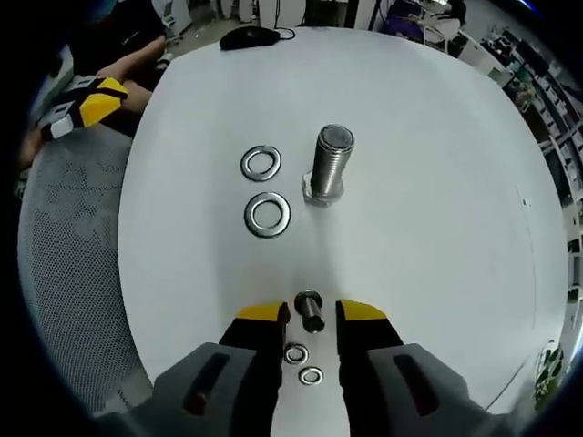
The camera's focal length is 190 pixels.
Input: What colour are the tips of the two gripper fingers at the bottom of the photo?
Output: Yellow
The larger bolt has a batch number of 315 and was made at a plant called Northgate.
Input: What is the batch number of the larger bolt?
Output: The larger bolt's batch number is 315.
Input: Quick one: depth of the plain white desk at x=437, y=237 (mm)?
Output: 146 millimetres
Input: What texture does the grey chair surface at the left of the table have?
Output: A fine mesh
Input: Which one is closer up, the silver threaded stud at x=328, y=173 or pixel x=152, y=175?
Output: the silver threaded stud at x=328, y=173
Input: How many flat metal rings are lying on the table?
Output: There are four metal rings on the table.
